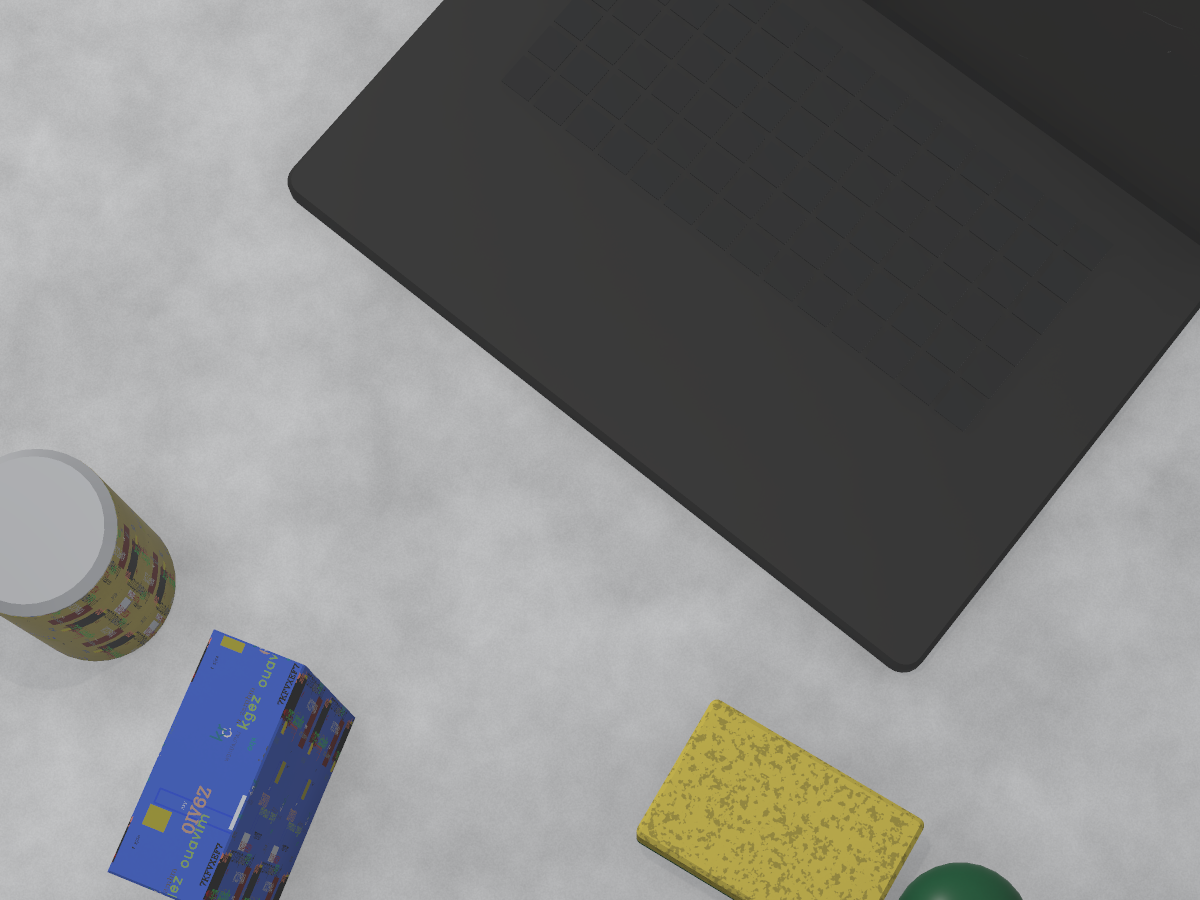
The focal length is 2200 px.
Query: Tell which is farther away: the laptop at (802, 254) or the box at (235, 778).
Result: the laptop
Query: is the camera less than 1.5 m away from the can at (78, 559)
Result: yep
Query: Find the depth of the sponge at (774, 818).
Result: approximately 0.897 m
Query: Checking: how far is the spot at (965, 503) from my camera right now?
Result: approximately 0.953 m
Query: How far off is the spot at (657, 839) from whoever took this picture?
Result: approximately 0.895 m
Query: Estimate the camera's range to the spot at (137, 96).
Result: approximately 1.017 m
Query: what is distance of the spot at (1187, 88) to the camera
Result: approximately 0.907 m
